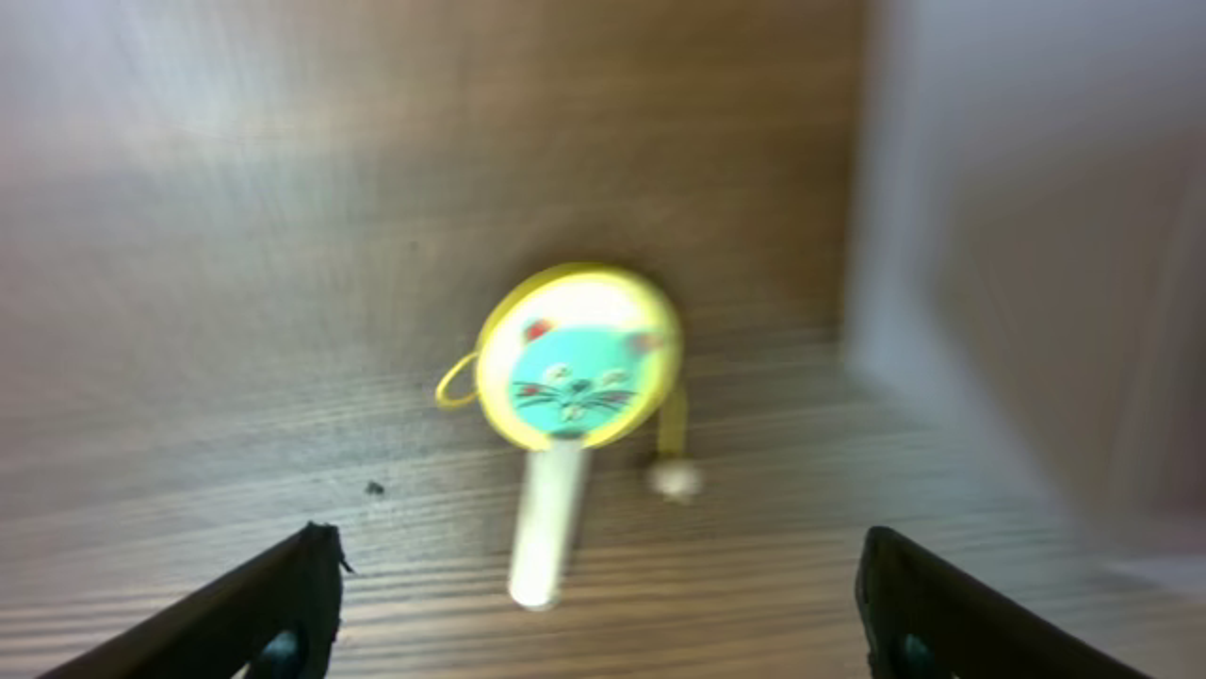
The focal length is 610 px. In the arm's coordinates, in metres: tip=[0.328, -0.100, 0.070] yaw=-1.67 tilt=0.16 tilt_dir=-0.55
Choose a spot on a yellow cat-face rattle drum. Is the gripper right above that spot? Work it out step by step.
Yellow cat-face rattle drum: pixel (579, 342)
Where the gripper would land: (583, 398)
Gap right in the image ≈ 0.000 m
Gap up in the image ≈ 0.015 m
Image right, in the arm's axes = (cos(yaw), sin(yaw)) = (cos(-1.67), sin(-1.67)) = (-0.099, -0.995)
Image up, in the arm's axes = (-sin(yaw), cos(yaw)) = (0.995, -0.099)
Move = gap right × image right + gap up × image up = 0.000 × (-0.099, -0.995) + 0.015 × (0.995, -0.099) = (0.015, -0.001) m
Target = tip + move = (0.328, -0.100) + (0.015, -0.001) = (0.343, -0.101) m
Distance to move = √(0.015² + (-0.001)²) = 0.015 m
Lined up (within 0.02 m)? 0.015 < 0.02, so yes
